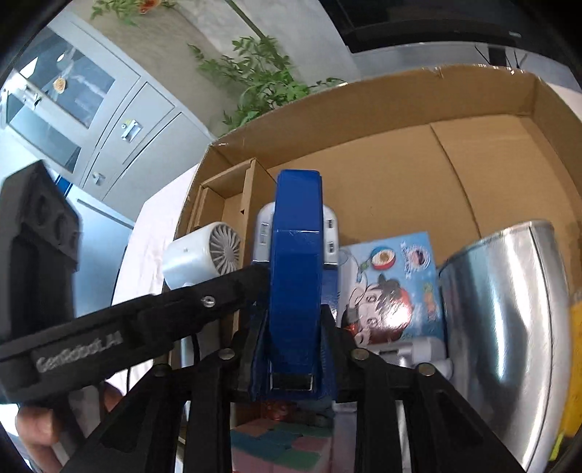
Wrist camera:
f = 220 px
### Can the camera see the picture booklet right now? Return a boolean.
true

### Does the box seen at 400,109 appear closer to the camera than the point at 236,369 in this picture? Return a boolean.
false

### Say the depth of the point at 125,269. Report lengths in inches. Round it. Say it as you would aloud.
sixteen inches

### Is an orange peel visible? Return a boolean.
false

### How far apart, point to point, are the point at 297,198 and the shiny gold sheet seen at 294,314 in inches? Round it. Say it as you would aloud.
can't see any shiny gold sheet

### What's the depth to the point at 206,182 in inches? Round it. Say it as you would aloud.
nine inches

